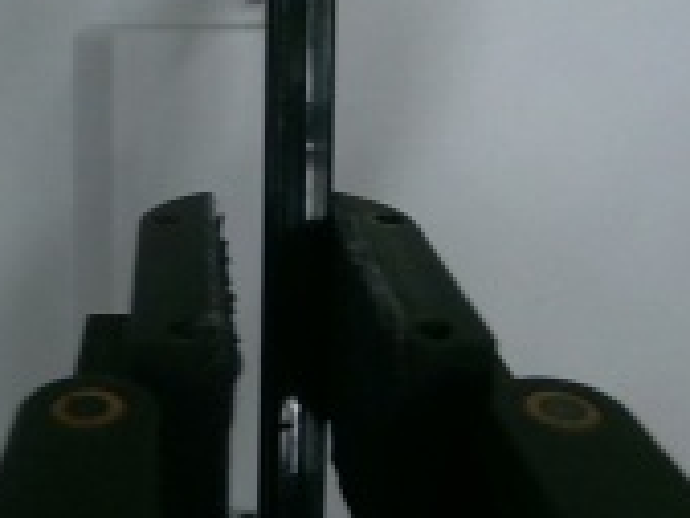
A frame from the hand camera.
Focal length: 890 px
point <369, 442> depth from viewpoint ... 82 millimeters.
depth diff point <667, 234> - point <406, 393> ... 79 millimeters.
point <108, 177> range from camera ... 143 millimeters.
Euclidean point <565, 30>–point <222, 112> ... 55 millimeters.
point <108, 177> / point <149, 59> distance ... 21 millimeters.
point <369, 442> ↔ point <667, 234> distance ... 91 millimeters.
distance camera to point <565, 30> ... 144 millimeters.
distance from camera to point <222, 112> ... 143 millimeters.
